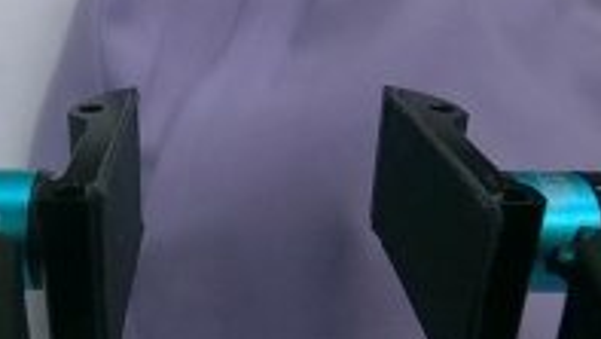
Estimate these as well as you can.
The front-to-back separation from pixel 337,270 back to pixel 446,44 is 6 centimeters.
The additional distance from the camera to pixel 324,322, beyond pixel 56,193, is 4 centimeters.
Looking through the camera, pixel 349,157 is about 15 centimeters away.
The depth of pixel 468,209 is 9 centimeters.
